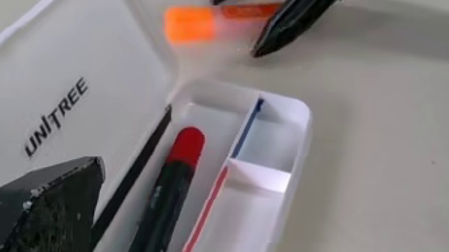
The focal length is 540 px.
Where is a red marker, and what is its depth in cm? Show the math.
Position in the image: (151, 229)
Edge pixels: (139, 224), (171, 236)
Apparent span = √((171 - 139)² + (236 - 224)²) = 34 px
True span ≈ 1.6 cm
Distance = focal length · true span / apparent span = 540 · 1.6 / 34 = 25.4 cm
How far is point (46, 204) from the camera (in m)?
0.077
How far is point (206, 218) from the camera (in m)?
0.283
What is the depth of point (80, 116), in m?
0.269
